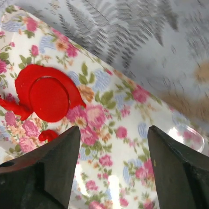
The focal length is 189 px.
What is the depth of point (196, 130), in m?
0.203
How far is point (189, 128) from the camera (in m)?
0.205
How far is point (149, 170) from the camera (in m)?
0.232
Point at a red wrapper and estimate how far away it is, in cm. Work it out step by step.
Position in the image: (49, 98)
Endpoints: (45, 77), (53, 122)
Apparent size = √((53 − 45)² + (122 − 77)²) = 46 px
Physical size ≈ 6.2 cm
Distance = focal length × physical size ÷ apparent size = 189 × 6.2 ÷ 46 = 25.5 cm
